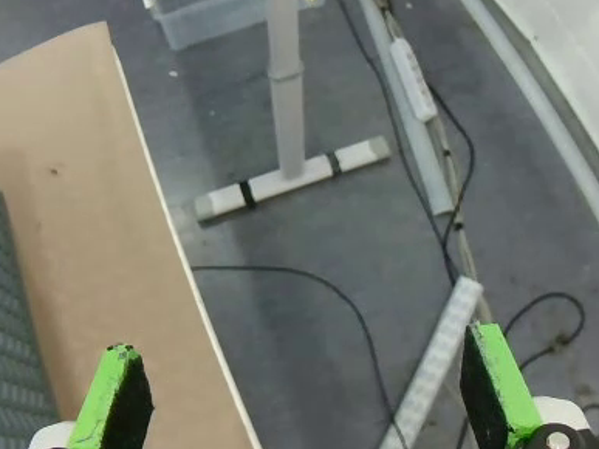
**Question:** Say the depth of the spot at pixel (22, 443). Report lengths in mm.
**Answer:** I'd say 263 millimetres.

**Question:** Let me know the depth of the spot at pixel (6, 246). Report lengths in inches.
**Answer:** It's roughly 14.5 inches from the lens.

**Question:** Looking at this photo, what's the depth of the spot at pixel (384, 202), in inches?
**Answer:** Estimated at 53.7 inches.

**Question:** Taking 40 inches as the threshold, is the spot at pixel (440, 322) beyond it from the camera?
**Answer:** Yes

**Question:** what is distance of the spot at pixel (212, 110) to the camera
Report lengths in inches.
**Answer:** Roughly 58.2 inches.

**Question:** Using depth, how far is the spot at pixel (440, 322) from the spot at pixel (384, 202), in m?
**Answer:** Roughly 0.326 metres in a straight line.

